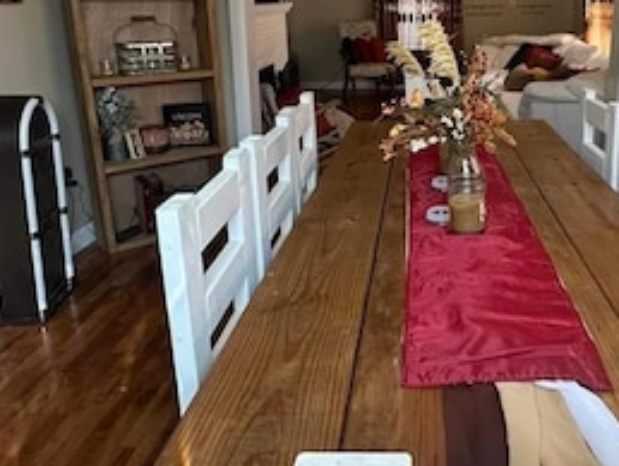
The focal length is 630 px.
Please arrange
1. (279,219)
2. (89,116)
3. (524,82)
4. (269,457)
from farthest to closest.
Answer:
(524,82) → (89,116) → (279,219) → (269,457)

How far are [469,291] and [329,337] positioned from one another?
0.86 ft

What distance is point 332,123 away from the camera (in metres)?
5.37

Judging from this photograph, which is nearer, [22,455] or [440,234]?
[440,234]

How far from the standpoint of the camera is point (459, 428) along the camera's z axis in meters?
0.82

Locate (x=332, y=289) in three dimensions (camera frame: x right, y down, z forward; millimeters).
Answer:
(53, 95, 1197)

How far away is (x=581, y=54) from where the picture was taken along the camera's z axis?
519cm

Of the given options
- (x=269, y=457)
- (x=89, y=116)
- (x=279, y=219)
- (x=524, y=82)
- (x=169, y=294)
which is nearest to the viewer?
(x=269, y=457)

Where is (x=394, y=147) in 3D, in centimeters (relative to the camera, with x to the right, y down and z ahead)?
(21, -20, 145)

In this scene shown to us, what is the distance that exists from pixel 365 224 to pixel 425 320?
49 centimetres

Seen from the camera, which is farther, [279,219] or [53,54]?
[53,54]

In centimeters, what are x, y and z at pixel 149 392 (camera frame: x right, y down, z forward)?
(-48, 49, 226)

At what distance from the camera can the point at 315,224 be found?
59.7 inches

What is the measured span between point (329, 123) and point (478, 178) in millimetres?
4043

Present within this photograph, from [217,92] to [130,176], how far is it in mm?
643

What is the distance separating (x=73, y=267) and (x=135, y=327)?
0.59 meters

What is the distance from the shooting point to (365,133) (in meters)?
2.36

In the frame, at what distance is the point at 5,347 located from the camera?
2650 millimetres

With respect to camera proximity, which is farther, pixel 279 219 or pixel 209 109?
pixel 209 109

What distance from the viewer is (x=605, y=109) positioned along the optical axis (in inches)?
73.2

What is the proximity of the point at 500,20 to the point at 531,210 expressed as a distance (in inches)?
286

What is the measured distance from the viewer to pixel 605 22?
6.06m

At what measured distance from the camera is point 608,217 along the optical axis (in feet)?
4.60
